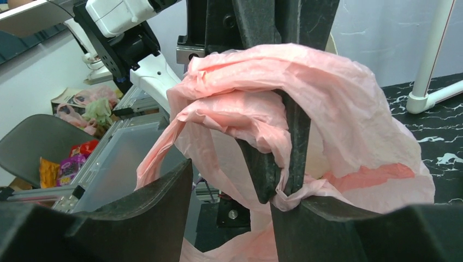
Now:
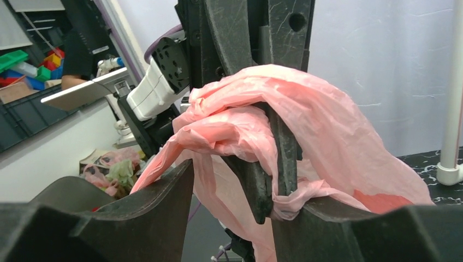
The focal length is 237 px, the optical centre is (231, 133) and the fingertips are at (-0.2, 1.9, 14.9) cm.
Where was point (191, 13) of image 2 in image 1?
out of view
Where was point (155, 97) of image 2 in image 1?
[126, 11]
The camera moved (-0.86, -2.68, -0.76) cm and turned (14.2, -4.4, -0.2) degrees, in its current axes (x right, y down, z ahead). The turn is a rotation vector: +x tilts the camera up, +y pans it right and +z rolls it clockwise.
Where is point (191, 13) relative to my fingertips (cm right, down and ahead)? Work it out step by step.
Same point in image 1: out of view, so can't triangulate
Depth ≈ 13.3 cm
Right of the camera = (x − centre x) × depth / focal length = (191 − 231) × 13.3 / 237 = -2.2 cm
Down from the camera = (y − centre y) × depth / focal length = (13 − 133) × 13.3 / 237 = -6.7 cm
From the fingertips = (right, down, depth) − fingertips = (-2.2, -6.7, 13.3) − (-0.2, 1.9, 14.9) = (-2.0, -8.6, -1.6) cm
Is that point where the fingertips would close? no
